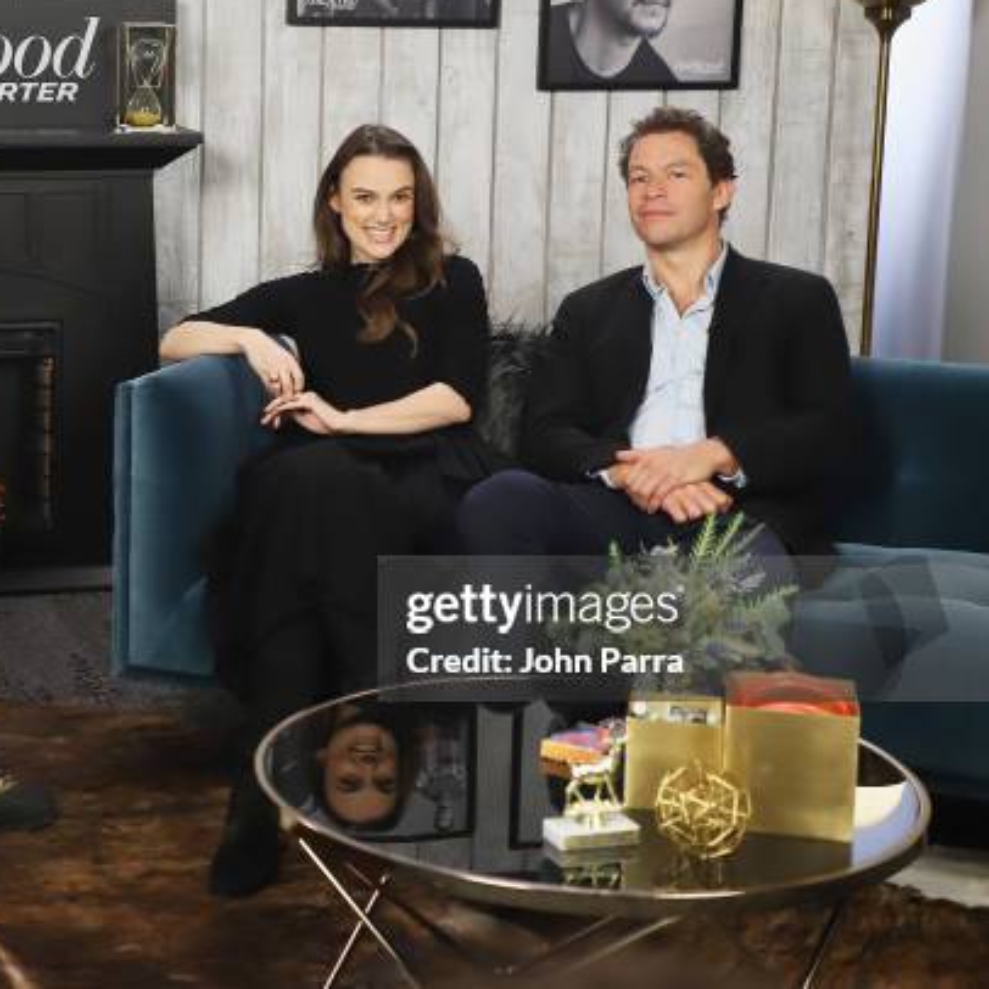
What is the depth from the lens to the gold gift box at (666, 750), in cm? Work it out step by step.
Opposite edges: (650, 695), (650, 811)
Physical size across the line of sight: about 12.9 cm
Size in pixels = 811 - 695 = 116 px
Focal length: about 2240 px
Depth = focal length * physical size / size in pixels = 2240 * 12.9 / 116 = 249.1 cm
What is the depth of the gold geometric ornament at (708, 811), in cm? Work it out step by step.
Opposite edges: (702, 764), (702, 861)
Physical size across the line of sight: about 10.3 cm
Size in pixels = 861 - 764 = 97 px
Depth = focal length * physical size / size in pixels = 2240 * 10.3 / 97 = 237.9 cm
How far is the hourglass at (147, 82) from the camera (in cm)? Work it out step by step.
Opposite edges: (147, 22), (145, 130)
Physical size across the line of sight: about 22.9 cm
Size in pixels = sqrt((147 - 145)^2 + (130 - 22)^2) = 108 px
Depth = focal length * physical size / size in pixels = 2240 * 22.9 / 108 = 475.0 cm
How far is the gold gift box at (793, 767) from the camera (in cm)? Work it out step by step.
Opposite edges: (794, 672), (795, 837)
Physical size across the line of sight: about 18.2 cm
Size in pixels = sqrt((795 - 794)^2 + (837 - 672)^2) = 165 px
Depth = focal length * physical size / size in pixels = 2240 * 18.2 / 165 = 247.1 cm
